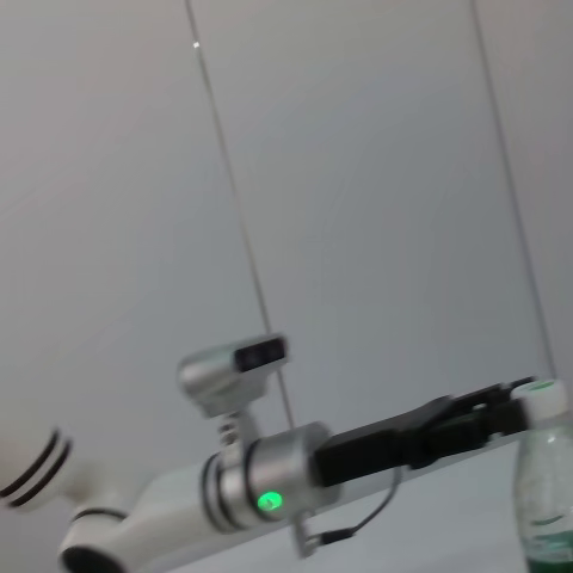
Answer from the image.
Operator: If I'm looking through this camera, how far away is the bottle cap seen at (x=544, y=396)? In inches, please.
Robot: 16.6 in
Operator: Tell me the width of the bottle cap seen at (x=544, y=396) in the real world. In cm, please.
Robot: 2.7 cm
